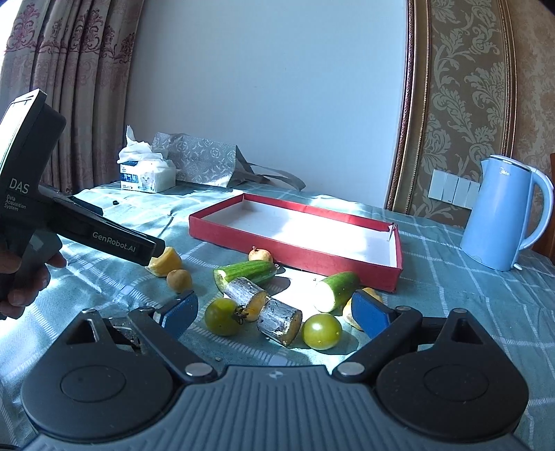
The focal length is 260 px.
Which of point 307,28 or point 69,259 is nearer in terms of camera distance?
point 69,259

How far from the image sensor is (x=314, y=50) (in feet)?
2.400

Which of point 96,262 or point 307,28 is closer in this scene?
point 96,262

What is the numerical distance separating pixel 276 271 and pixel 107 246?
0.199 metres

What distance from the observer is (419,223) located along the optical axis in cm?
60.7

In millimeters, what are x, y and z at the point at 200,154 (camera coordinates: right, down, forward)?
(-202, -206, 663)

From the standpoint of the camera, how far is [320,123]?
2.663 feet

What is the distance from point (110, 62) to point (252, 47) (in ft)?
2.217

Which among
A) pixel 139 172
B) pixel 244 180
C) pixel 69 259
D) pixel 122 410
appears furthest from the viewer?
pixel 244 180

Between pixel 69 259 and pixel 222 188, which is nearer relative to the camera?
pixel 69 259

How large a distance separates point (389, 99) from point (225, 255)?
72.2 cm

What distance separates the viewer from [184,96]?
957 millimetres

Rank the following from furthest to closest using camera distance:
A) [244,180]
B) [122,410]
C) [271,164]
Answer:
1. [271,164]
2. [244,180]
3. [122,410]

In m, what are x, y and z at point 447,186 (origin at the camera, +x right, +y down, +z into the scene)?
(0.525, -0.134, 0.655)

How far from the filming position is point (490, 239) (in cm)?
40.0

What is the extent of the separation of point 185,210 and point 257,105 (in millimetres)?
564

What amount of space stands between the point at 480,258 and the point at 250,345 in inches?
19.72

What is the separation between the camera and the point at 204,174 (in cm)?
66.4

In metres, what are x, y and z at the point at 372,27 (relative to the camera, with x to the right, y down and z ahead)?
(0.329, -0.683, 0.628)

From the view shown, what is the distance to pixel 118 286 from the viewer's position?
251 millimetres

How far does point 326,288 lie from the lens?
26.3cm

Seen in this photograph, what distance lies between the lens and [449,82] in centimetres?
55.5

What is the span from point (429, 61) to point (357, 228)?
0.596 metres
